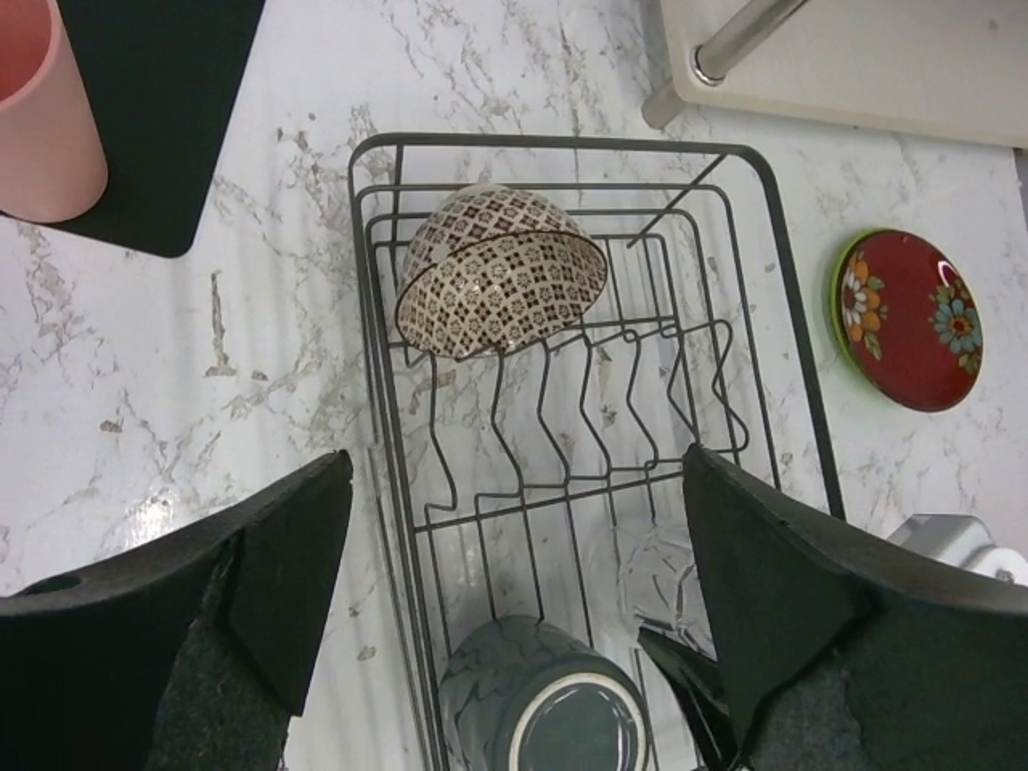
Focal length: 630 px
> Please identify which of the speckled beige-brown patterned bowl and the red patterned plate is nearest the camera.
the speckled beige-brown patterned bowl
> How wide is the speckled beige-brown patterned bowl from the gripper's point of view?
about 10.6 centimetres
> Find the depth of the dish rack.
about 41.2 centimetres
